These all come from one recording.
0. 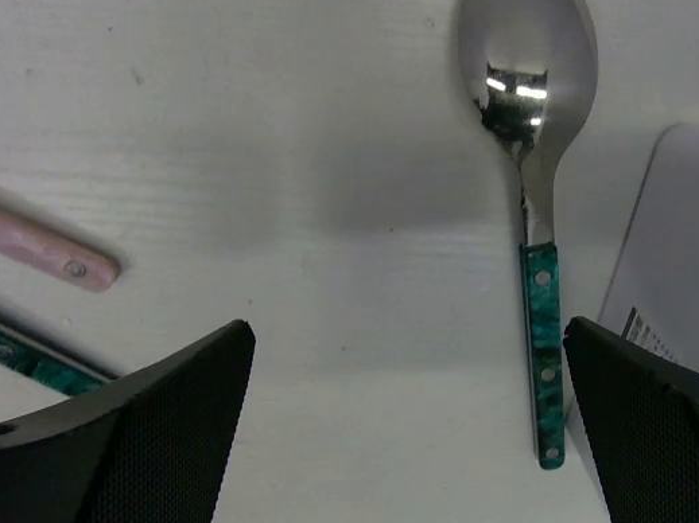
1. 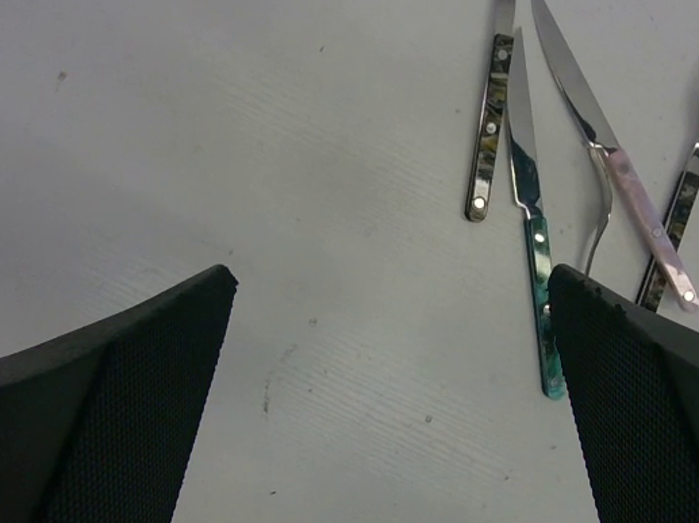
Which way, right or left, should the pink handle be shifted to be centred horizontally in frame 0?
right
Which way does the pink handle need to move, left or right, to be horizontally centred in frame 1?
left
